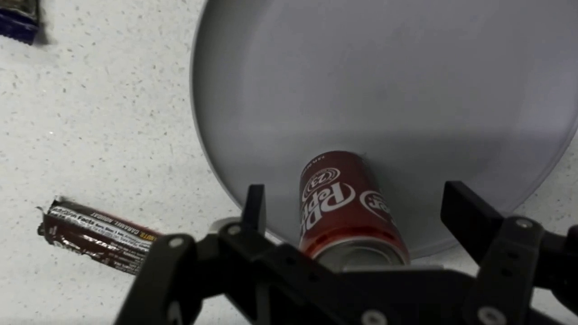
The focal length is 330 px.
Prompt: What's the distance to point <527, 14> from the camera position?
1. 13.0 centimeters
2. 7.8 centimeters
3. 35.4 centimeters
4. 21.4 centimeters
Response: 4

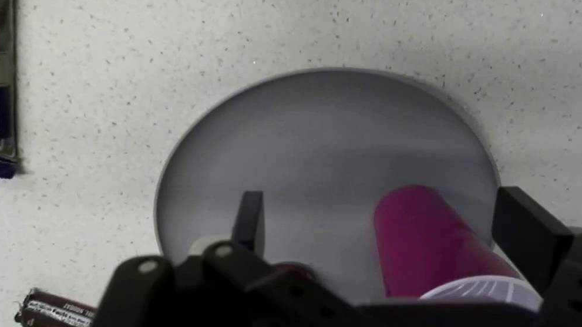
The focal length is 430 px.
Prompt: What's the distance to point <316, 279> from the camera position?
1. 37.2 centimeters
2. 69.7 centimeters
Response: 1

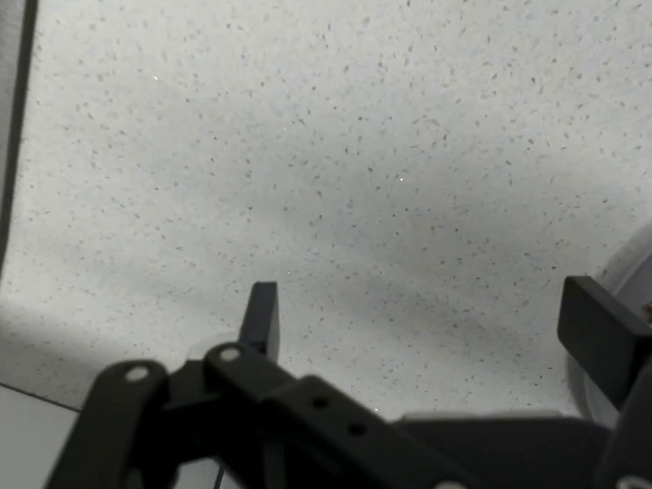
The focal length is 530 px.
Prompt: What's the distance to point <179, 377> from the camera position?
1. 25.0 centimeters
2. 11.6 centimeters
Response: 2

